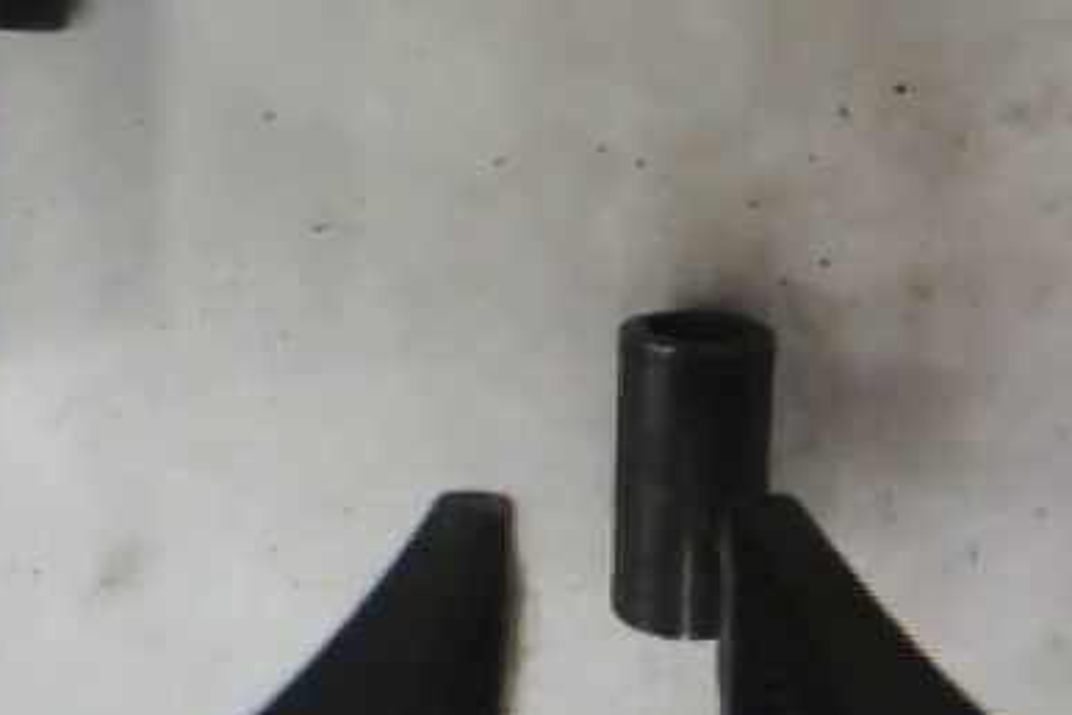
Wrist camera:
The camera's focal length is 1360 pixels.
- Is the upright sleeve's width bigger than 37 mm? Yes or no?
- no
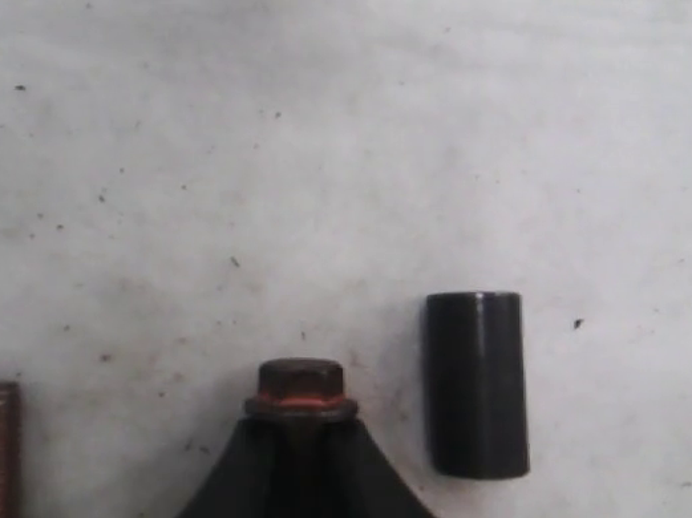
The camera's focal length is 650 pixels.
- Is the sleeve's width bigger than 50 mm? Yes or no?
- no
